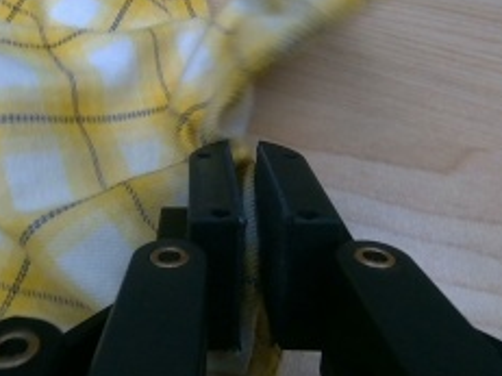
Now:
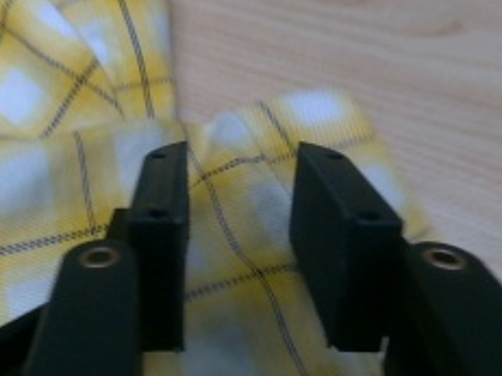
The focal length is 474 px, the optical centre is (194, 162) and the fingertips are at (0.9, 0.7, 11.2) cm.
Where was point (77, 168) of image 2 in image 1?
[153, 57]
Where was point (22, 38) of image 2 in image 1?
out of view
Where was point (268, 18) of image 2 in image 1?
out of view
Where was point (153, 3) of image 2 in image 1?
out of view
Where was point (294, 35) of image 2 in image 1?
out of view
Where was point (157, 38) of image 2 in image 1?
out of view
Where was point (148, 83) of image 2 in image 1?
out of view
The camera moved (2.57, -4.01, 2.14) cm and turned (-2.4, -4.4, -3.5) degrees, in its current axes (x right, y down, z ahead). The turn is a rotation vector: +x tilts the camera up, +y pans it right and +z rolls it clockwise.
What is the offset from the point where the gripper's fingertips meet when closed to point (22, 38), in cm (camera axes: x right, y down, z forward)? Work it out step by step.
Match in image 1: out of view, so can't triangulate
Estimated depth ≈ 14.3 cm
Right of the camera = (x - centre x) × depth / focal length = (22 - 194) × 14.3 / 474 = -5.2 cm
Down from the camera = (y - centre y) × depth / focal length = (38 - 162) × 14.3 / 474 = -3.7 cm
From the fingertips = (right, down, depth) - fingertips = (-5.2, -3.7, 14.3) - (0.9, 0.7, 11.2) = (-6.1, -4.4, 3.1) cm
Would closing now pinch that exact spot? no
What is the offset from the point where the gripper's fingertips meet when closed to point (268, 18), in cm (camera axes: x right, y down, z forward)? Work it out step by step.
Match in image 1: out of view, so can't triangulate
Estimated depth ≈ 15.9 cm
Right of the camera = (x - centre x) × depth / focal length = (268 - 194) × 15.9 / 474 = 2.5 cm
Down from the camera = (y - centre y) × depth / focal length = (18 - 162) × 15.9 / 474 = -4.8 cm
From the fingertips = (right, down, depth) - fingertips = (2.5, -4.8, 15.9) - (0.9, 0.7, 11.2) = (1.6, -5.5, 4.7) cm
Would closing now pinch that exact spot? no
